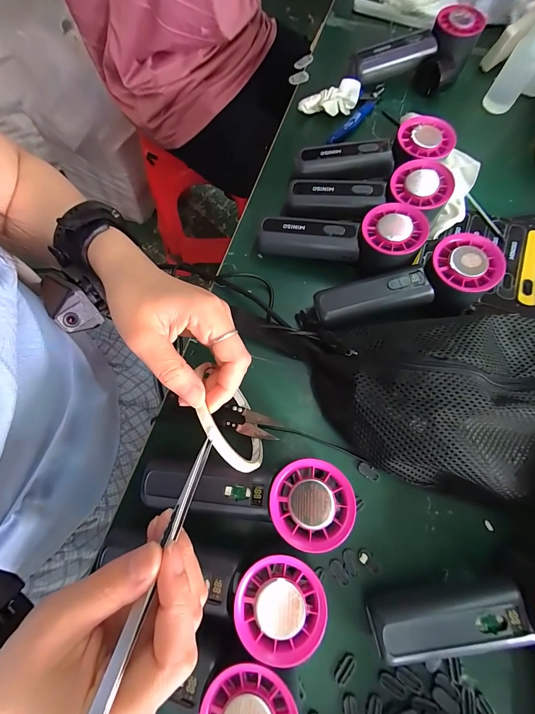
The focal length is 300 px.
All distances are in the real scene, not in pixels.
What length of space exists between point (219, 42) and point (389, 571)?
77.3 centimetres

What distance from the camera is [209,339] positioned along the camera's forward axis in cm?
18.7

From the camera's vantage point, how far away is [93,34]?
1.630 feet

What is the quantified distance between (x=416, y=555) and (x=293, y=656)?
0.406 ft

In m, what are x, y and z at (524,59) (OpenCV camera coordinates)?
(0.299, -0.345, 0.350)

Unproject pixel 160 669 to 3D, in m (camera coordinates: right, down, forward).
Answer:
(-0.043, 0.124, 0.120)

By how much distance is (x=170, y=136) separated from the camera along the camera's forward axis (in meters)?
0.588

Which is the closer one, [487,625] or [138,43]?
[487,625]

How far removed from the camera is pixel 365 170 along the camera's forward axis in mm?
325

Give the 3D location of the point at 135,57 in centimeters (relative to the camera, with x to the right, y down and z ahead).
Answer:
(-22.1, -50.2, 50.5)

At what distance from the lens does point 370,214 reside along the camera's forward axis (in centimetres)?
28.1

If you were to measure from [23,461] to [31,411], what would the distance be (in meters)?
0.032

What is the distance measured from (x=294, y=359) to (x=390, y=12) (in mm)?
552

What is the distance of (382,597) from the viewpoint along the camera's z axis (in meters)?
0.225

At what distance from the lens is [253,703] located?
6.80 inches

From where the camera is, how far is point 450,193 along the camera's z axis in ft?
0.933

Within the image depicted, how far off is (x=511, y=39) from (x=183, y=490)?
62.2cm

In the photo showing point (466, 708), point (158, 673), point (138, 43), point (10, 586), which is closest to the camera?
point (158, 673)

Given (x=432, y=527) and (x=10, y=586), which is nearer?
(x=10, y=586)

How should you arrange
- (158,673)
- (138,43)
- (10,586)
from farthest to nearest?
(138,43) → (10,586) → (158,673)

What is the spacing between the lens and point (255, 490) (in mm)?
222

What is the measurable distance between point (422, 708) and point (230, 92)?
0.860m

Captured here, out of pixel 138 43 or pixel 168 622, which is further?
pixel 138 43
